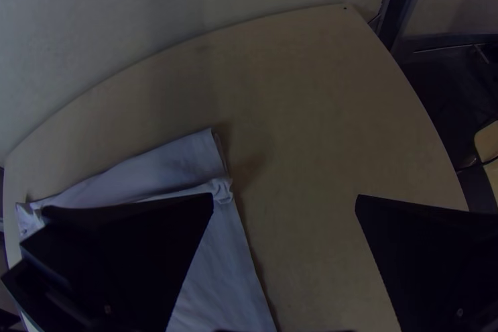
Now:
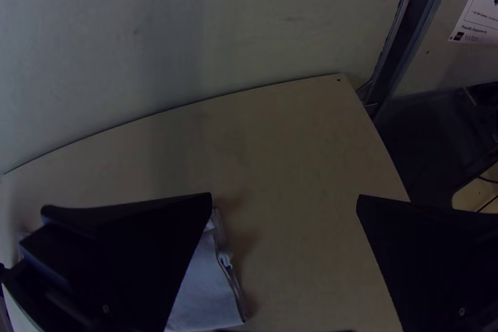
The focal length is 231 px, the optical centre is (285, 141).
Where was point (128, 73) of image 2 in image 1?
[126, 14]
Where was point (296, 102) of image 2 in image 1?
[302, 28]
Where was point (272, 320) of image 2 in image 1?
[284, 265]
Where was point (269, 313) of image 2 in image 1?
[280, 256]
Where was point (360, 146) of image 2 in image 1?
[374, 67]
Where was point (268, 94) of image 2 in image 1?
[272, 23]
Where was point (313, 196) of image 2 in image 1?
[326, 116]
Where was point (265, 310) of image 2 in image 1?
[276, 252]
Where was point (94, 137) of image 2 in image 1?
[94, 90]
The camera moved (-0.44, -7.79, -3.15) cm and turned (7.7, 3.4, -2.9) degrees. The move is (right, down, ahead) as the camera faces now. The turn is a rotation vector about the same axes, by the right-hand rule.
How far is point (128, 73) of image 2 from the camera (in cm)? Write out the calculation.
Same point in image 1: (126, 14)
Lens distortion: too large to triangulate
Depth ≈ 33.8 cm
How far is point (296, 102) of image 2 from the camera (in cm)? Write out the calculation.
Same point in image 1: (302, 28)
Lens distortion: too large to triangulate
Depth ≈ 44.6 cm
